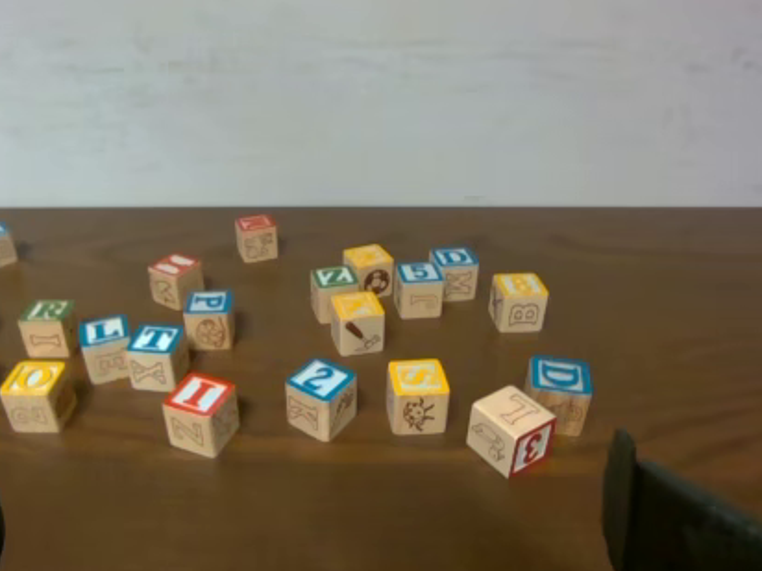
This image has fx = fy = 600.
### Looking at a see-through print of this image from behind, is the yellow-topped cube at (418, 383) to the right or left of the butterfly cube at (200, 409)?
left

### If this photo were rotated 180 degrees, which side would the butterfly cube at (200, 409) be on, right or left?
right

